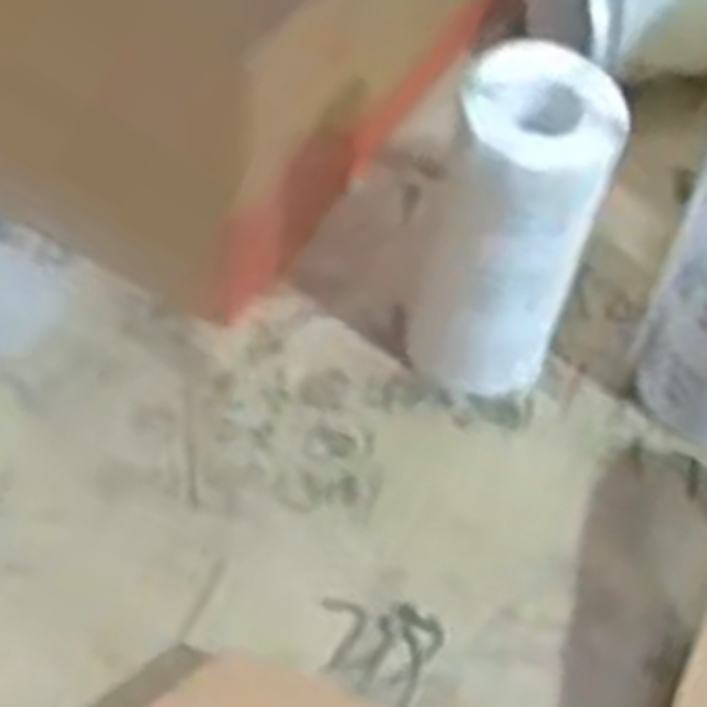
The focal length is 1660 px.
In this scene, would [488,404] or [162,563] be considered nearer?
[162,563]

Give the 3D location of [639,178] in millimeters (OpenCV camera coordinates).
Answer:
(89, -55, 528)

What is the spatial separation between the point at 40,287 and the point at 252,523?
0.327 feet

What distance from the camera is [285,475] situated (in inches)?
17.70

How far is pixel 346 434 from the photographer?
459mm

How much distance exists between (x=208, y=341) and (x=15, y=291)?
0.06 meters

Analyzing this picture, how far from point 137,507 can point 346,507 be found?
0.184 feet

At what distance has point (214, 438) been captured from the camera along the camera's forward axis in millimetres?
453

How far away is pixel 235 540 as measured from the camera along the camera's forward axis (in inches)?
17.20

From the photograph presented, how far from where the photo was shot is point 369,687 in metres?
0.42

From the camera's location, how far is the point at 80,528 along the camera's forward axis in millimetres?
433

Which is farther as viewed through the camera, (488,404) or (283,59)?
(488,404)

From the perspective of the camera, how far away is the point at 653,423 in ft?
1.56

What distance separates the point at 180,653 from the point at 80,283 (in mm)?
124

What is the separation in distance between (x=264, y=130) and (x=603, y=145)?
0.09 meters

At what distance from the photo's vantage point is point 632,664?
1.402 feet

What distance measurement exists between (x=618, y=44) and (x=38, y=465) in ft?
0.73

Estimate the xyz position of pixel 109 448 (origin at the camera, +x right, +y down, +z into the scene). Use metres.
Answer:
(-0.066, 0.026, 0.447)

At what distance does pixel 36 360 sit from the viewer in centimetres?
46.2

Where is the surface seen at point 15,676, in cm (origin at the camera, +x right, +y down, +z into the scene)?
(-8.4, 8.0, 40.8)
